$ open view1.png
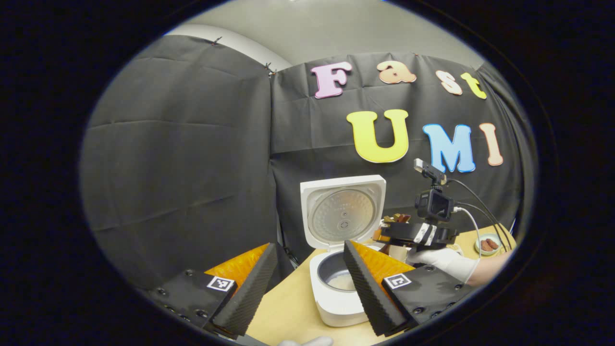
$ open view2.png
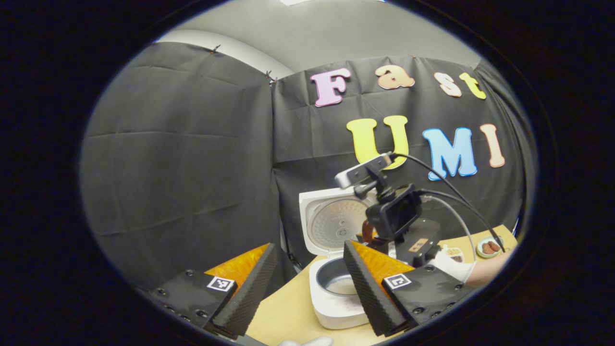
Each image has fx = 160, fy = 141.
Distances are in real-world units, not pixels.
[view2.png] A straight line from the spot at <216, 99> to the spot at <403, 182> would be 118.1 cm long.
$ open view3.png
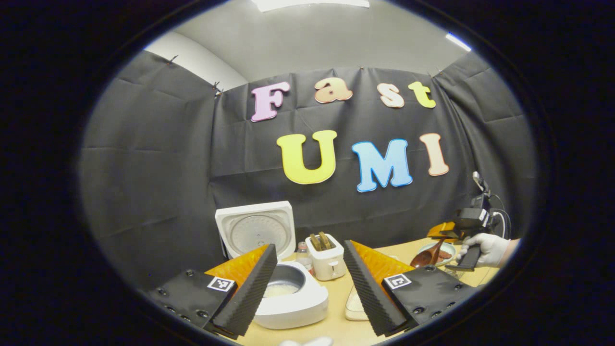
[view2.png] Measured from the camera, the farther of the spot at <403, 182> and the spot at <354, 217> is the spot at <403, 182>.
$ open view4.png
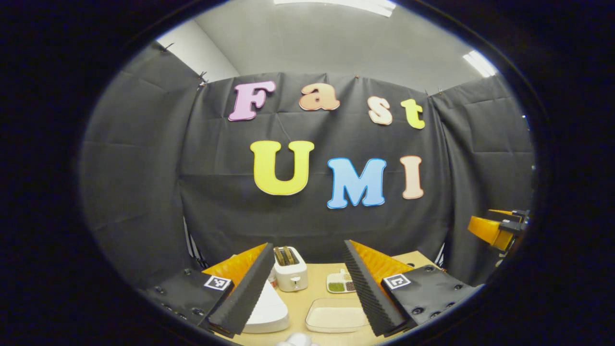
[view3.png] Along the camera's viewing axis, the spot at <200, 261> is 61.4 cm out.
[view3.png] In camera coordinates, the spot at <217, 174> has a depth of 92.3 cm.
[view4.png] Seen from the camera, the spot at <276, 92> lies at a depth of 88.3 cm.
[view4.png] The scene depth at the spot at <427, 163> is 86.6 cm.
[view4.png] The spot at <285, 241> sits 84.1 cm from the camera.
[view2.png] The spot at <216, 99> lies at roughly 66.1 cm from the camera.
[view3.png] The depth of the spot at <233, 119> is 96.7 cm.
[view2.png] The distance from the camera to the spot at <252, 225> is 79.7 cm.
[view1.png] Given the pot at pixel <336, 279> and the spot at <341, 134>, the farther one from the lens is the spot at <341, 134>.
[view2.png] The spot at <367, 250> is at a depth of 11.5 cm.
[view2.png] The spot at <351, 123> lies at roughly 83.6 cm from the camera.
